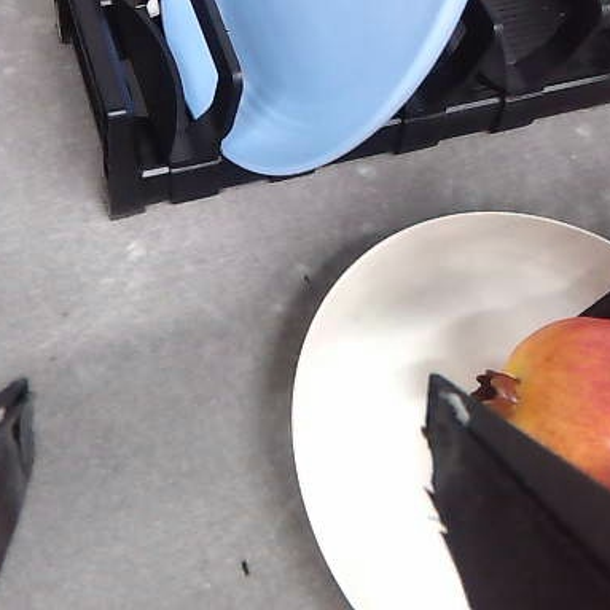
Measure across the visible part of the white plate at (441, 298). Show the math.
True size ≈ 17.6 cm
Opposite edges: (334, 574), (516, 215)
Size in pixels = √((516 − 334)² + (574 − 215)²) = 402 px
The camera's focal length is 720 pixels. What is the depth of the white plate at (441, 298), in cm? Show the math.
Distance from the camera = focal length × true size / size in pixels = 720 × 17.6 / 402 = 31.5 cm
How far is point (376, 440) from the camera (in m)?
0.298
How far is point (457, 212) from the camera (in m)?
0.364
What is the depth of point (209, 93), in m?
0.346
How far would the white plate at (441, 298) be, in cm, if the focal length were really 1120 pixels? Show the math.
Distance from the camera = focal length × true size / size in pixels = 1120 × 17.6 / 402 = 49.0 cm
